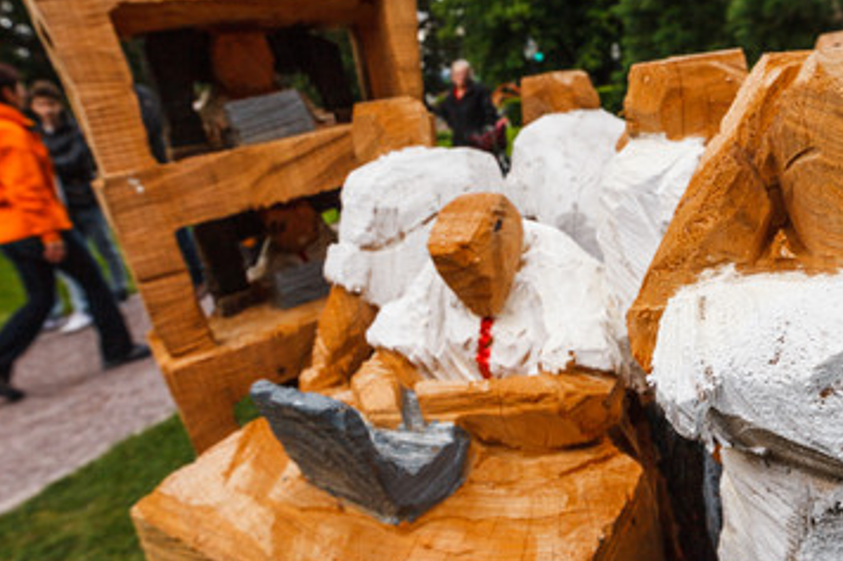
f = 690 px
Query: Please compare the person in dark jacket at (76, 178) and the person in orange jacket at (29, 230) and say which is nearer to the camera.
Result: person in orange jacket
